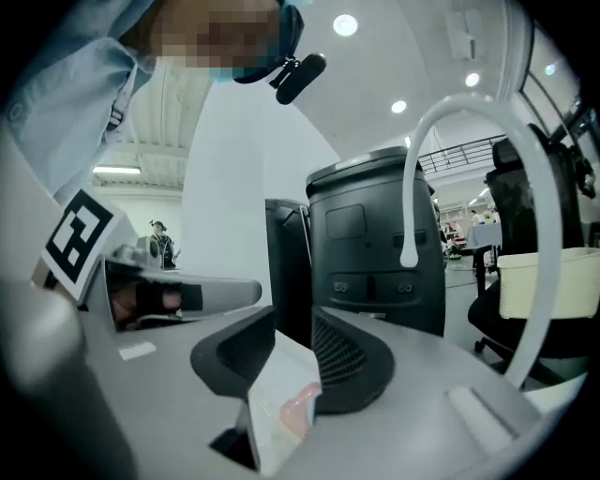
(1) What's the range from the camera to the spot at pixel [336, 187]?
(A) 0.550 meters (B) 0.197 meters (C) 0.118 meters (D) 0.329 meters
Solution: (A) 0.550 meters
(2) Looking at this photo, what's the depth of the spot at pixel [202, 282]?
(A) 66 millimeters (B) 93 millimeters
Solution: (B) 93 millimeters
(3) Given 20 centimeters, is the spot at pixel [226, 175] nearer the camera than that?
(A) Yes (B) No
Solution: (B) No
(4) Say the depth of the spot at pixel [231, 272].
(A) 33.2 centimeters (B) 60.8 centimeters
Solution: (A) 33.2 centimeters
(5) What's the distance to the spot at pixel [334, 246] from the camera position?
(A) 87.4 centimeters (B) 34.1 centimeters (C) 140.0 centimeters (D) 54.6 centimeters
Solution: (D) 54.6 centimeters
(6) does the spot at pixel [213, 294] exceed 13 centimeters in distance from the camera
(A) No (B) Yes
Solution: (A) No
